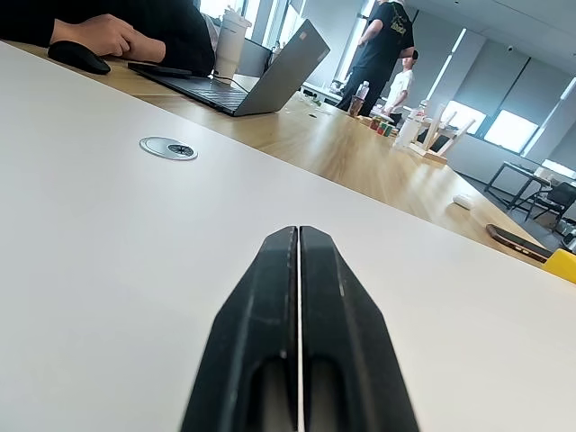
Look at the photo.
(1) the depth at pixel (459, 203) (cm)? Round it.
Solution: approx. 67 cm
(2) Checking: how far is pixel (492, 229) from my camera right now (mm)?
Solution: approx. 544 mm
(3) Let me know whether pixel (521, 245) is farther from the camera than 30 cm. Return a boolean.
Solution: true
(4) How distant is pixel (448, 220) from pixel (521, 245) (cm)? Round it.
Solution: approx. 14 cm
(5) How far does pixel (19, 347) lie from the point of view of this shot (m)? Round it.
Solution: approx. 0.11 m
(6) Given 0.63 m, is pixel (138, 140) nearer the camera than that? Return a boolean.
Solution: true
